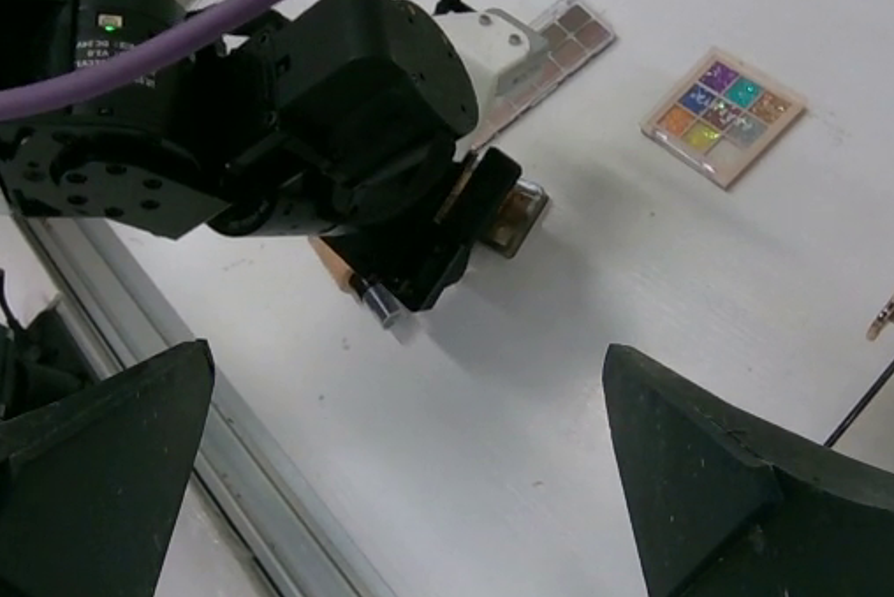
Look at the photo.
For the eyeshadow palette seen at (725, 113), the width is 7.3 cm.
The eyeshadow palette seen at (725, 113) has a depth from the camera of 43.0 cm.
